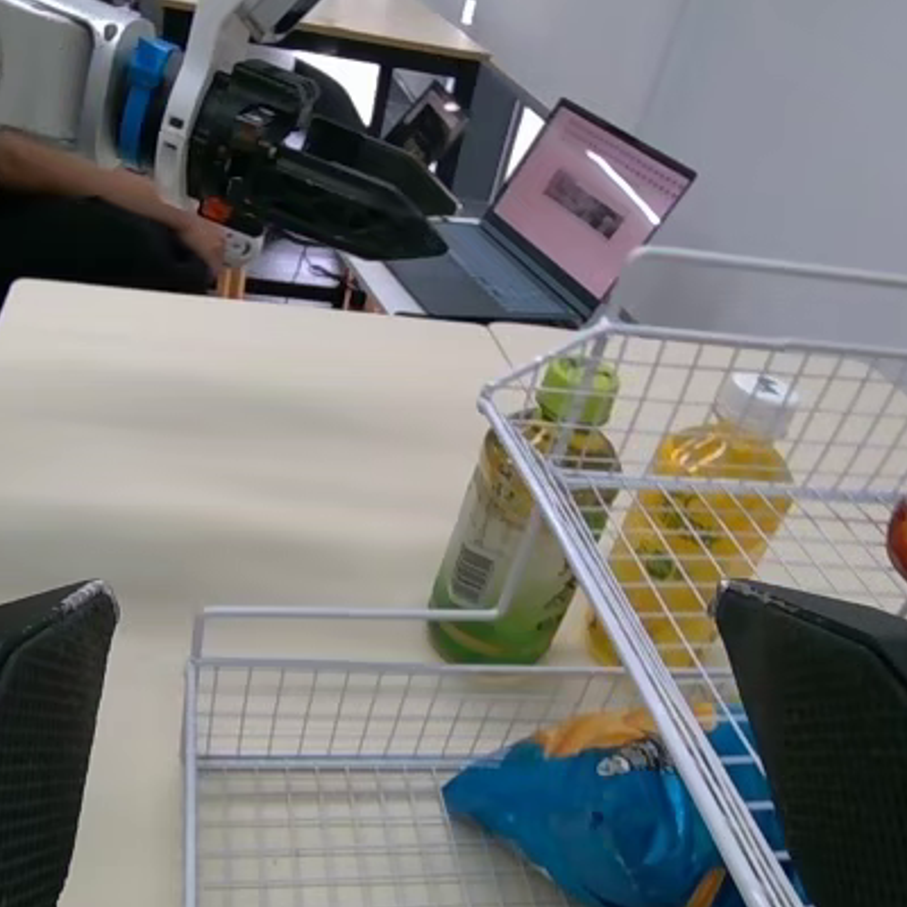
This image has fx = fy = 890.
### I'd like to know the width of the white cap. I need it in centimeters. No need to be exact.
approx. 3 centimeters

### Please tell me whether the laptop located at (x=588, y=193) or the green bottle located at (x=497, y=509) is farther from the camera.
the laptop

